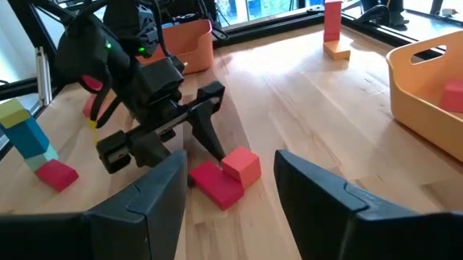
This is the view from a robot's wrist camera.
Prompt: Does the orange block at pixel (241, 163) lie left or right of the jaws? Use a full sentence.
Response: Relative to the gripper, the orange block at pixel (241, 163) is on the right.

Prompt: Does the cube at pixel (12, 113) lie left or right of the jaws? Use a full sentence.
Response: Relative to the gripper, the cube at pixel (12, 113) is on the left.

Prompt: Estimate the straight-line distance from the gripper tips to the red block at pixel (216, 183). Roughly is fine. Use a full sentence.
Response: From the fingertips, the distance to the red block at pixel (216, 183) comes to 18 centimeters.

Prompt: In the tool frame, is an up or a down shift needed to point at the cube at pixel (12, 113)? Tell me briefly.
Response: The gripper should go down.

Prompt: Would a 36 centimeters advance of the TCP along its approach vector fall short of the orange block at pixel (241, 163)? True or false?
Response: false

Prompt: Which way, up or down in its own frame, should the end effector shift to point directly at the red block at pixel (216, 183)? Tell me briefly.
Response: It's down.

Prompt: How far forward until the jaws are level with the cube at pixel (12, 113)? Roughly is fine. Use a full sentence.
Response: The gripper's remaining advance to be level with the cube at pixel (12, 113) is 20 centimeters.

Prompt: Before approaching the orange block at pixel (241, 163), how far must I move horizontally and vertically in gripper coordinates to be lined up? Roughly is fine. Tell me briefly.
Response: It's 2 centimeters to the right and 9 centimeters down.

